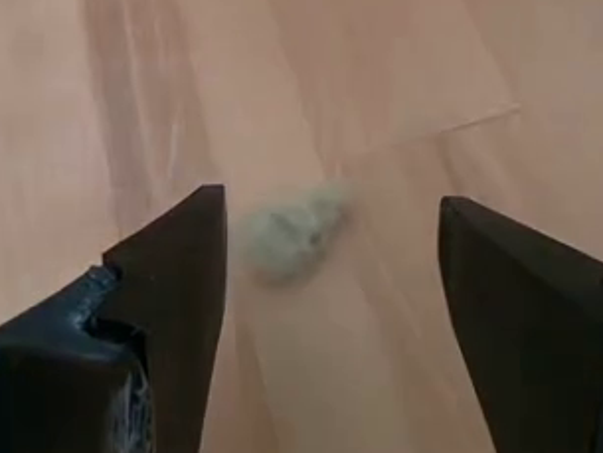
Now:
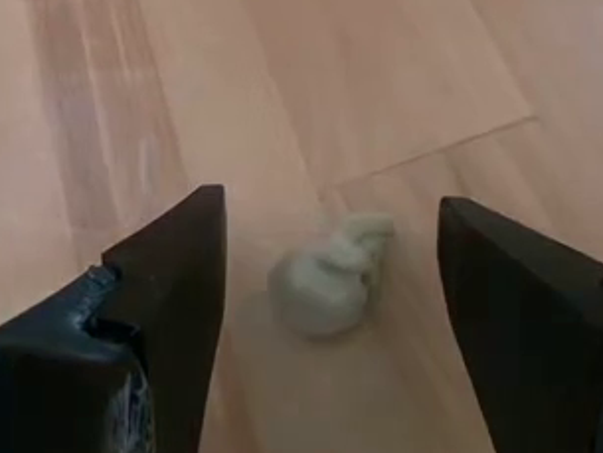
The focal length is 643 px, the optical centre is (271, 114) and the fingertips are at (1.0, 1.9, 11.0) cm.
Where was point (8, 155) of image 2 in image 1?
[61, 127]
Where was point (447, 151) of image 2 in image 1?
[438, 136]
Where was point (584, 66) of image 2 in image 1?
[566, 67]
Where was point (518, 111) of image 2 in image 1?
[505, 105]
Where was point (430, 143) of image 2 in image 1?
[423, 128]
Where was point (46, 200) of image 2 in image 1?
[91, 168]
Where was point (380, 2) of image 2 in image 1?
[387, 4]
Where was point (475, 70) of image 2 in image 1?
[468, 67]
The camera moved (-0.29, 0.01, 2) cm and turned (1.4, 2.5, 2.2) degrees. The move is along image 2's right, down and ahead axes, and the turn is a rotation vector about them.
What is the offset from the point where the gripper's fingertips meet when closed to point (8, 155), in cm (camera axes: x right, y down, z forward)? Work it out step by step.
Same point in image 1: (61, 127)
Lens distortion: small
With the camera's turn undone = (61, 127) rotated by (-1.4, -2.5, -2.2) degrees = (30, 152)
Disparity in x = 30 − 8 = 22 px
Pixels from centre = 30 − 271 = -241 px
Depth = (focal length × move right − pixels from centre × move ahead) / disparity = (643 × (-0.29) − (-241) × 2) / 22 = (-186.47 − (-482)) / 22 = 295.53 / 22 = 13.4 cm
Right of the camera = (x − centre x) × depth / focal length = (8 − 271) × 13.4 / 643 = -5.5 cm
Down from the camera = (y − centre y) × depth / focal length = (155 − 114) × 13.4 / 643 = 0.9 cm
From the fingertips = (right, down, depth) − fingertips = (-5.5, 0.9, 13.4) − (1.0, 1.9, 11.0) = (-6.5, -1.0, 2.4) cm
Would the fingertips close on that exact spot? no
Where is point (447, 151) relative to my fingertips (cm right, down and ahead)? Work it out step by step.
Same point in image 1: (438, 136)
Lens distortion: small
With the camera's turn undone = (438, 136) rotated by (-1.4, -2.5, -2.2) degrees = (410, 146)
Disparity in x = 410 − 447 = -37 px
Pixels from centre = 410 − 271 = 139 px
Depth = (focal length × move right − pixels from centre × move ahead) / disparity = (643 × (-0.29) − 139 × 2) / (-37) = (-186.47 − 278) / (-37) = -464.47 / (-37) = 12.6 cm
Right of the camera = (x − centre x) × depth / focal length = (447 − 271) × 12.6 / 643 = 3.4 cm
Down from the camera = (y − centre y) × depth / focal length = (151 − 114) × 12.6 / 643 = 0.7 cm
From the fingertips = (right, down, depth) − fingertips = (3.4, 0.7, 12.6) − (1.0, 1.9, 11.0) = (2.4, -1.2, 1.6) cm
Would the fingertips close on that exact spot? no
